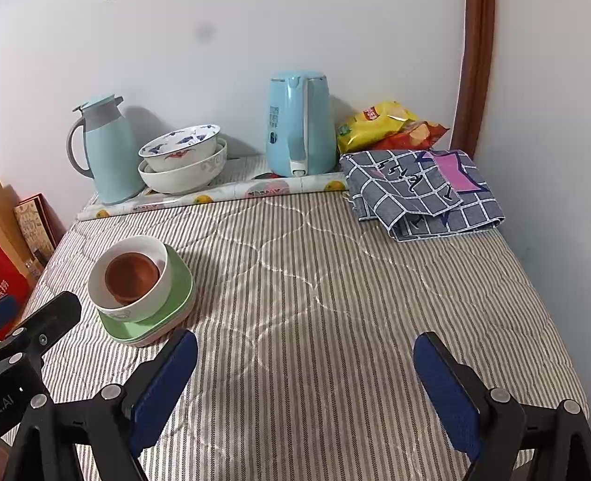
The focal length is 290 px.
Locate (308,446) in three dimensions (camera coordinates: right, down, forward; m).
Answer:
(0.010, 0.197, 0.225)

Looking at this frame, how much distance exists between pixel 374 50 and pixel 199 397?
712mm

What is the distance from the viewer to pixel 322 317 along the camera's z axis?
1.107 ft

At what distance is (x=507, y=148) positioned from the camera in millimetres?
497

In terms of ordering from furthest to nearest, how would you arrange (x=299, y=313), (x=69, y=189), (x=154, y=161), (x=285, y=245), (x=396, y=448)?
(x=69, y=189) → (x=154, y=161) → (x=285, y=245) → (x=299, y=313) → (x=396, y=448)

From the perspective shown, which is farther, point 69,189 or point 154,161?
point 69,189

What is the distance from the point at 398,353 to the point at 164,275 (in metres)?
0.283

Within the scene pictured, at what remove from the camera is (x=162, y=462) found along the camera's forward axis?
207mm

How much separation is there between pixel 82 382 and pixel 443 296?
0.503m

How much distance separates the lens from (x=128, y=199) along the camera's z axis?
0.572 metres

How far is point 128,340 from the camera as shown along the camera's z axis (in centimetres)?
28.4

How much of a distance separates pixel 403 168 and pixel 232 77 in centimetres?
41.3

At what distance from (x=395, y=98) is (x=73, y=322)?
2.357 feet

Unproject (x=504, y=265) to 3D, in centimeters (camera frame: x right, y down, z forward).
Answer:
(33.6, 3.6, 37.4)

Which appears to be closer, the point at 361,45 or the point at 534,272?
the point at 534,272

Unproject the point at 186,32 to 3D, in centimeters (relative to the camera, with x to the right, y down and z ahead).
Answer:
(-24.0, -45.3, 47.3)

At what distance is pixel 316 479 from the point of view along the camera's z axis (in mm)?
198

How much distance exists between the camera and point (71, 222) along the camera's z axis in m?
0.739

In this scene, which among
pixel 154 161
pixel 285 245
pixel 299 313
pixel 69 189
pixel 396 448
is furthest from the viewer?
pixel 69 189

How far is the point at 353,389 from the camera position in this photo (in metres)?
0.266

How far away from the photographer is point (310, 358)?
29.7 centimetres

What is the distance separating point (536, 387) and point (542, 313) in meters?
0.126

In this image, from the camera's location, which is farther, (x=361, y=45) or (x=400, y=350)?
(x=361, y=45)
